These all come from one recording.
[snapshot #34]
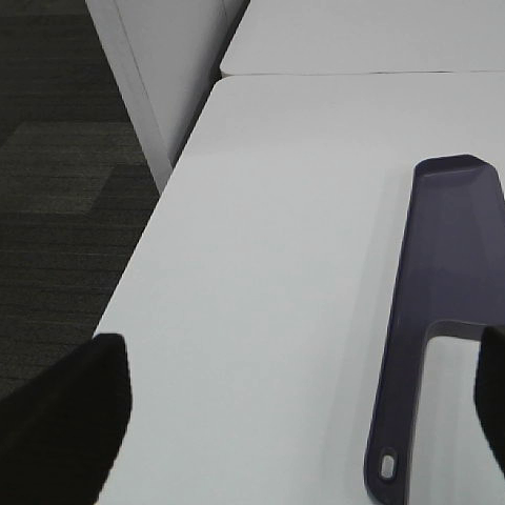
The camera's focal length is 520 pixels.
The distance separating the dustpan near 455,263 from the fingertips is 37.2 cm.
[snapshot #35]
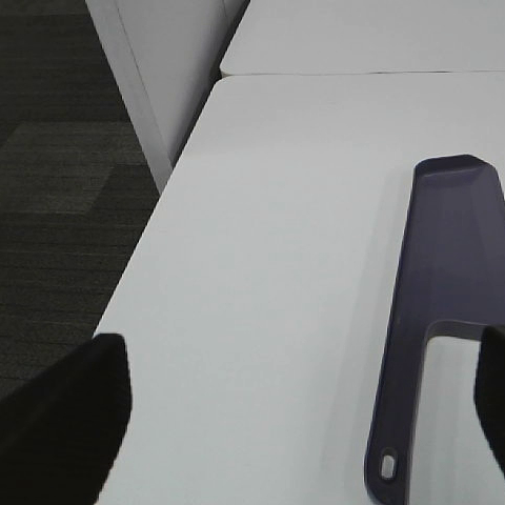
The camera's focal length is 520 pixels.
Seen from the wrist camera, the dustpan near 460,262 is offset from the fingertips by 14.8 cm to the right.
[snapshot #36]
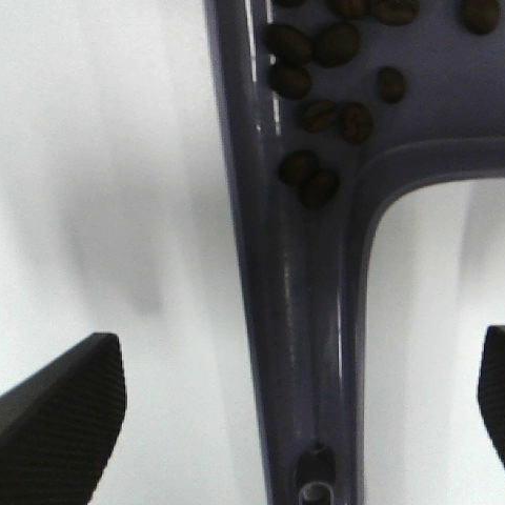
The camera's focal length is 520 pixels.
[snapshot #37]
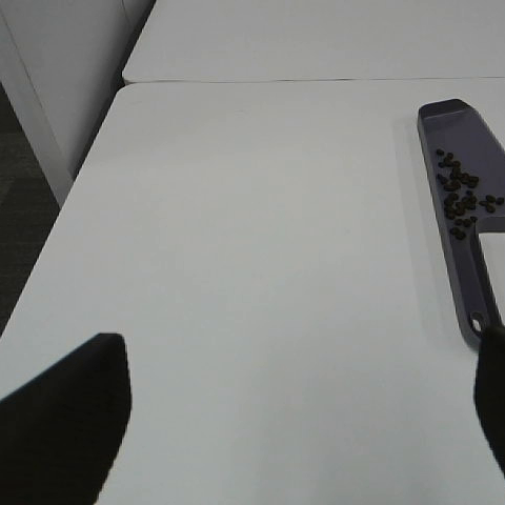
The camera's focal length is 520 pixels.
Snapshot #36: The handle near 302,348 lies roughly 4.6 cm from the fingertips.
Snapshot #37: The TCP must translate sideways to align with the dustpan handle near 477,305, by 15.4 cm to the right.
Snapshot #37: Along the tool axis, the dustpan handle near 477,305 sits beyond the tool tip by 28.7 cm.
